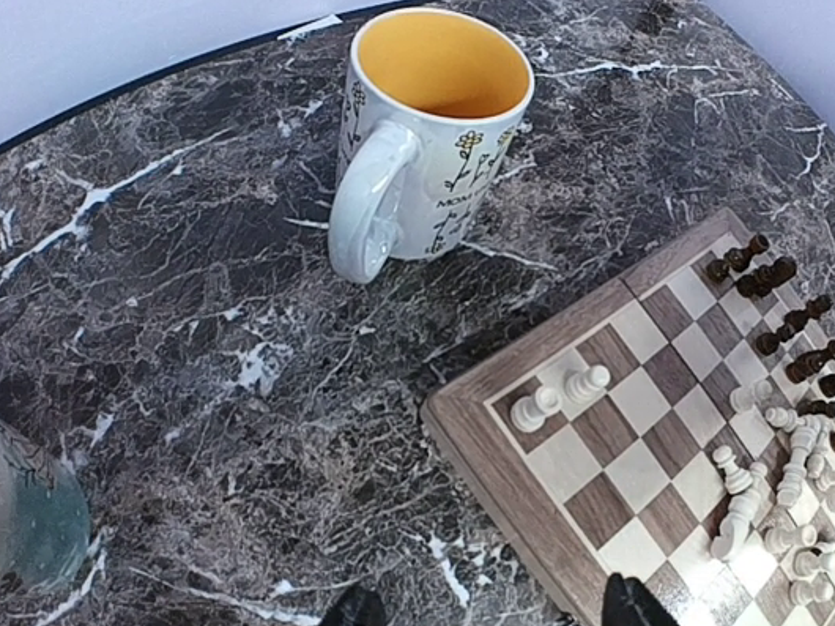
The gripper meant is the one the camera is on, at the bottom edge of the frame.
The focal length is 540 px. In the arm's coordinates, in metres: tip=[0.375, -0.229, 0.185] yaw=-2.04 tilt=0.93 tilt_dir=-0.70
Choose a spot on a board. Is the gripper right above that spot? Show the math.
Board: pixel (602, 492)
Going straight down, the gripper lands at: (391, 589)
Gap right in the image ≈ 0.103 m
Gap up in the image ≈ 0.048 m
Image right, in the arm's axes = (cos(yaw), sin(yaw)) = (cos(-2.04), sin(-2.04)) = (-0.452, -0.892)
Image up, in the arm's axes = (-sin(yaw), cos(yaw)) = (0.892, -0.452)
Move = gap right × image right + gap up × image up = 0.103 × (-0.452, -0.892) + 0.048 × (0.892, -0.452) = (-0.004, -0.114) m
New position = tip + move = (0.375, -0.229) + (-0.004, -0.114) = (0.371, -0.343) m
Length of the move = √((-0.004)² + (-0.114)²) = 0.114 m
Lined up (within 0.02 m)? 0.114 ≥ 0.02, so no
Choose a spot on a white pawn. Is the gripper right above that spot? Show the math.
White pawn: pixel (533, 409)
Going straight down, the gripper lands at: (391, 589)
Gap right in the image ≈ 0.060 m
Gap up in the image ≈ 0.085 m
Image right, in the arm's axes = (cos(yaw), sin(yaw)) = (cos(-2.04), sin(-2.04)) = (-0.452, -0.892)
Image up, in the arm's axes = (-sin(yaw), cos(yaw)) = (0.892, -0.452)
Move = gap right × image right + gap up × image up = 0.060 × (-0.452, -0.892) + 0.085 × (0.892, -0.452) = (0.049, -0.092) m
New position = tip + move = (0.375, -0.229) + (0.049, -0.092) = (0.424, -0.321) m
Length of the move = √(0.049² + (-0.092)²) = 0.104 m
Lined up (within 0.02 m)? 0.104 ≥ 0.02, so no
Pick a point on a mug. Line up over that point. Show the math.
Mug: pixel (438, 82)
Going straight down, the gripper lands at: (391, 589)
Gap right in the image ≈ -0.001 m
Gap up in the image ≈ 0.246 m
Image right, in the arm's axes = (cos(yaw), sin(yaw)) = (cos(-2.04), sin(-2.04)) = (-0.452, -0.892)
Image up, in the arm's axes = (-sin(yaw), cos(yaw)) = (0.892, -0.452)
Move = gap right × image right + gap up × image up = -0.001 × (-0.452, -0.892) + 0.246 × (0.892, -0.452) = (0.220, -0.110) m
New position = tip + move = (0.375, -0.229) + (0.220, -0.110) = (0.595, -0.339) m
Length of the move = √(0.220² + (-0.110)²) = 0.246 m
Lined up already (within 0.02 m)? 0.246 ≥ 0.02, so no
